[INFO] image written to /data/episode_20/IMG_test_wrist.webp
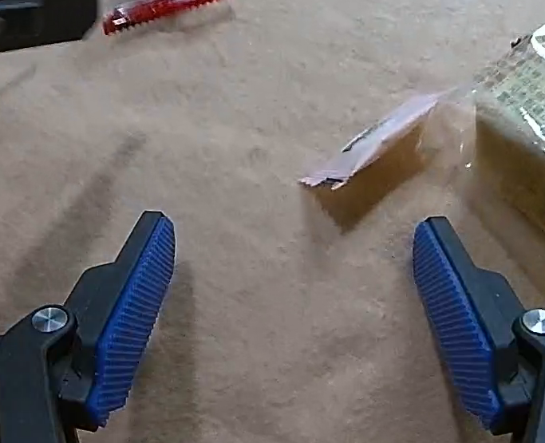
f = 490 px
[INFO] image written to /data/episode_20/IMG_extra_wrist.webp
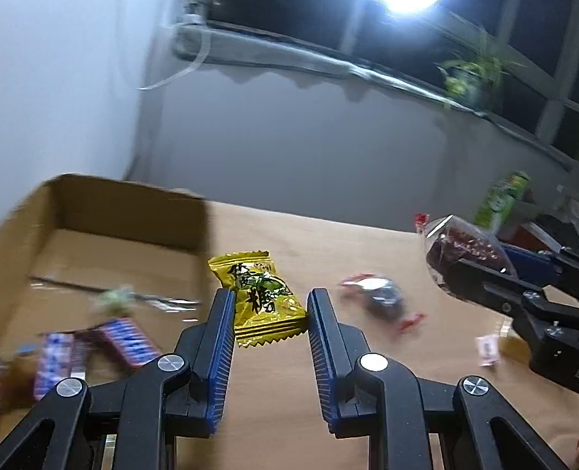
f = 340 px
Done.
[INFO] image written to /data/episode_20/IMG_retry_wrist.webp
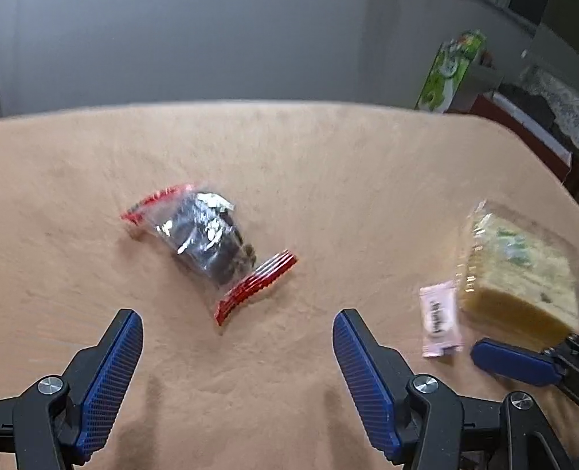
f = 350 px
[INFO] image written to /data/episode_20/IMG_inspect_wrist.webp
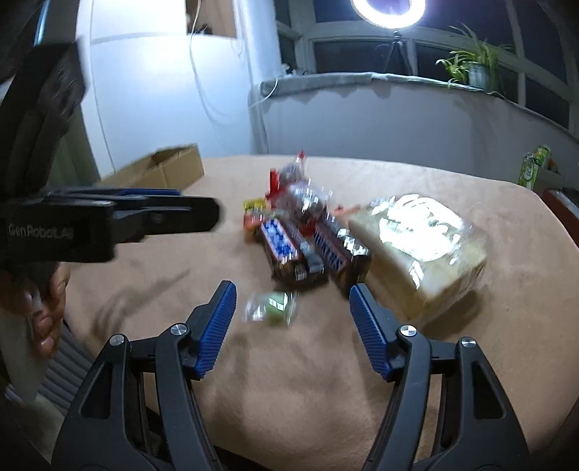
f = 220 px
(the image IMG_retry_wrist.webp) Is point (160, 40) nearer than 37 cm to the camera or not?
No.
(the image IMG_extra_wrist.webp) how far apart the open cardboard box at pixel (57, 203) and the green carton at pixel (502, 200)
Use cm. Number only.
118.6
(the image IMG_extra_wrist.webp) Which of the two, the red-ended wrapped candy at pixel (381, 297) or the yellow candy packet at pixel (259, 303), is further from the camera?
red-ended wrapped candy
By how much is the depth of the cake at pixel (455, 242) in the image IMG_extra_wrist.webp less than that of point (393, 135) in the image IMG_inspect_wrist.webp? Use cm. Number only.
50.3
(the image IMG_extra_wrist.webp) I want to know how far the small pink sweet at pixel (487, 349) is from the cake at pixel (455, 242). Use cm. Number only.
25.5
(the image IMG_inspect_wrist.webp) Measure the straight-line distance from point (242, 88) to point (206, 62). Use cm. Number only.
21.2
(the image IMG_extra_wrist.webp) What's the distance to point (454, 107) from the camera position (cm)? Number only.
82.8
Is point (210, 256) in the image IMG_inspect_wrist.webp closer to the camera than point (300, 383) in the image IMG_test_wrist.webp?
No.
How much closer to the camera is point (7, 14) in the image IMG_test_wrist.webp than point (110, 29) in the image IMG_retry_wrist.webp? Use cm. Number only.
40.7
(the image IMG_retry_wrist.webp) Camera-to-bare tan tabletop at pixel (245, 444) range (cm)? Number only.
12.6
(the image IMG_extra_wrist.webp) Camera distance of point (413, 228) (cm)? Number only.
104.3
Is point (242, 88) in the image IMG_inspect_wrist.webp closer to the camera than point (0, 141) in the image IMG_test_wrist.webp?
No.
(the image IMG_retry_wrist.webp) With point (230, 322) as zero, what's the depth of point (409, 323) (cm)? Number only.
2.6
